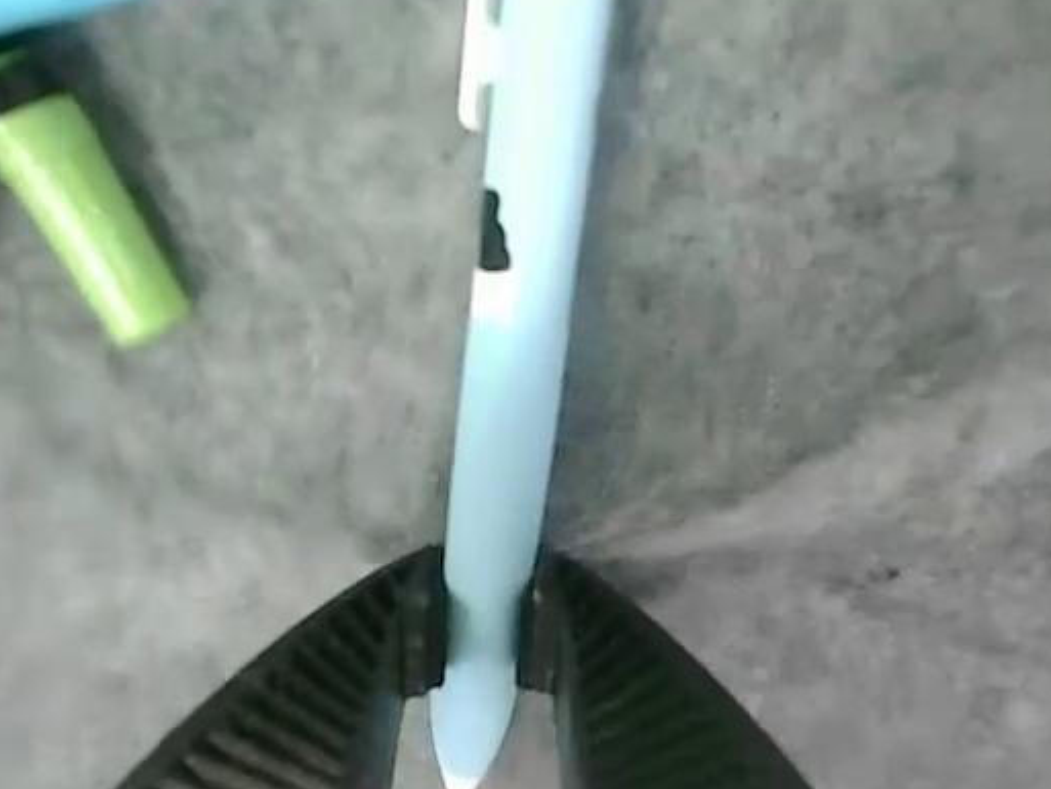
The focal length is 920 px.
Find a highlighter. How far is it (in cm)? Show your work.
Pixel: (80, 218)
Edges: (26, 208), (109, 155)
Size in pixels = √((109 - 26)² + (208 - 155)²) = 98 px
Real size ≈ 1.1 cm
Depth = focal length · real size / size in pixels = 920 · 1.1 / 98 = 10.3 cm
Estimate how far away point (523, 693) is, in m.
0.129
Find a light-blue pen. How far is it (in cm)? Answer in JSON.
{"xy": [521, 287], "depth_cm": 10.1}
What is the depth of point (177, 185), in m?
0.108
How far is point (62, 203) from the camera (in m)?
0.101
